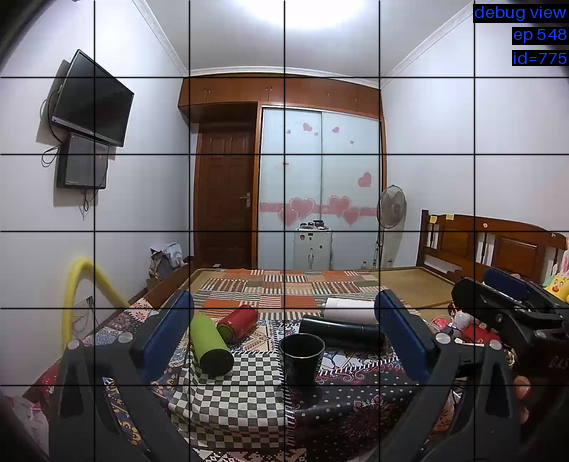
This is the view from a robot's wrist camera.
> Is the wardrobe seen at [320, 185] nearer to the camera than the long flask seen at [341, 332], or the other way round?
long flask
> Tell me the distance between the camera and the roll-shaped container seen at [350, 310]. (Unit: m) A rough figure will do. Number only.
0.5
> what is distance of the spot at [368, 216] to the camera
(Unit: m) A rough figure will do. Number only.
2.5
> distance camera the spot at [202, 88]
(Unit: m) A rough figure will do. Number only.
2.1
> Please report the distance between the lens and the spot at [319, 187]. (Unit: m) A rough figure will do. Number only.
2.4
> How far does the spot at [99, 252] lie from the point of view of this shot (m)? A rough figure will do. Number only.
1.1
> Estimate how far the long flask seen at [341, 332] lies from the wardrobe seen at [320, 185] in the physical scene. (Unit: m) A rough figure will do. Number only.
2.1
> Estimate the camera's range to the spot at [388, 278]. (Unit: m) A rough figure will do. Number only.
1.5
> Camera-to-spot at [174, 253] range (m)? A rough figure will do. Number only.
2.0
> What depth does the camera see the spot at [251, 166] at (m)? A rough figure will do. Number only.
2.9
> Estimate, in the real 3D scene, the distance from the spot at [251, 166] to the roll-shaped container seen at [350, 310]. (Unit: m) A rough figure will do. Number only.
2.7
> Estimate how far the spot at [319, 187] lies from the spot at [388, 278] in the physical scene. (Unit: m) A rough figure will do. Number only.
1.3
